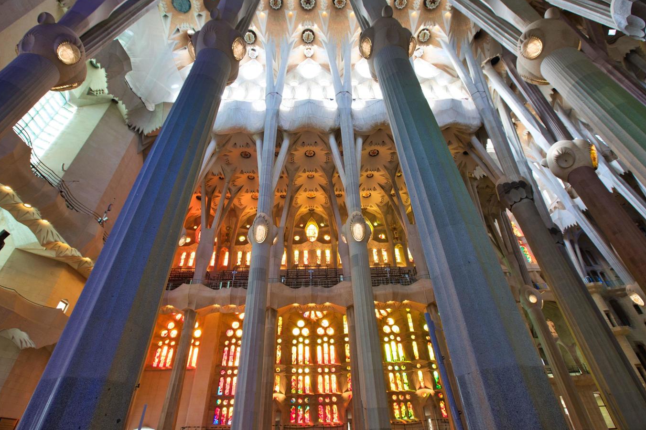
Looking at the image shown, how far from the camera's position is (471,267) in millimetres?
3331

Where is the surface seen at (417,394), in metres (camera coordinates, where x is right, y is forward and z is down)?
(5.03, 18.00, 9.57)

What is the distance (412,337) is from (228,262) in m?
12.5

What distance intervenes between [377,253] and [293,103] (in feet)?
39.1

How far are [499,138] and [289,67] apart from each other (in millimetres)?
11906

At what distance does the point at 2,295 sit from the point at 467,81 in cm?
1962

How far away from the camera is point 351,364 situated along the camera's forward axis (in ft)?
47.0

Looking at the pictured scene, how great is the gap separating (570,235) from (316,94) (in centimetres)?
1947

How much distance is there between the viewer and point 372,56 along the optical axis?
228 inches

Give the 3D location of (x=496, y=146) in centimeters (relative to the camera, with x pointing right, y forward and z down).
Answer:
(747, 1454, -295)

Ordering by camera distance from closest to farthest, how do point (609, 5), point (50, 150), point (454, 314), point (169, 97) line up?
point (454, 314)
point (609, 5)
point (50, 150)
point (169, 97)

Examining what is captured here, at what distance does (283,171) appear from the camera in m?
20.6

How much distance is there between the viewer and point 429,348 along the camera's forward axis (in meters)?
19.5

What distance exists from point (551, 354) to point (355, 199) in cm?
1007

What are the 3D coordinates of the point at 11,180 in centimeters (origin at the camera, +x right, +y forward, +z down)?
(-881, 958, -97)

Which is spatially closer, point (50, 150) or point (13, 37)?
point (13, 37)

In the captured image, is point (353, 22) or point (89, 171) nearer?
point (89, 171)

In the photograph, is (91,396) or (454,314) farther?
(454,314)

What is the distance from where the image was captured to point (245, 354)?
10057mm

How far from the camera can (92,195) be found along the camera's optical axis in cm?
1329

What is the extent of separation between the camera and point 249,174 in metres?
20.6

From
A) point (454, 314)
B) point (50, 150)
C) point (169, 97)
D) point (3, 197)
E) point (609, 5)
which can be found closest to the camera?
point (454, 314)

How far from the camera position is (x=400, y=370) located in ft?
62.0
